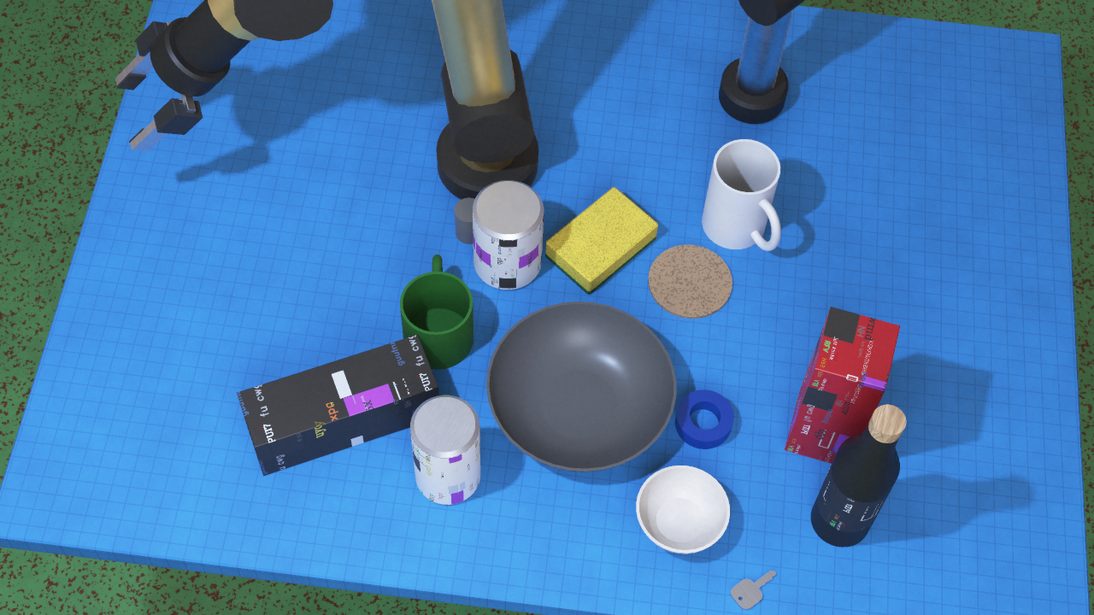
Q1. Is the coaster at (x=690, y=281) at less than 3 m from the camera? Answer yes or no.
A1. yes

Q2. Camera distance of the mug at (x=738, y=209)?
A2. 1.70 m

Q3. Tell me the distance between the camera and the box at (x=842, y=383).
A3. 1.50 m

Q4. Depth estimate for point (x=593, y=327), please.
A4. 1.69 m

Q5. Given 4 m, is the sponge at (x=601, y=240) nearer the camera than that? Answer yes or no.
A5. yes

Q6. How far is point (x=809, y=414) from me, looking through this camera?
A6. 1.57 m

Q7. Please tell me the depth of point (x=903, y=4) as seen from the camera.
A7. 3.10 m

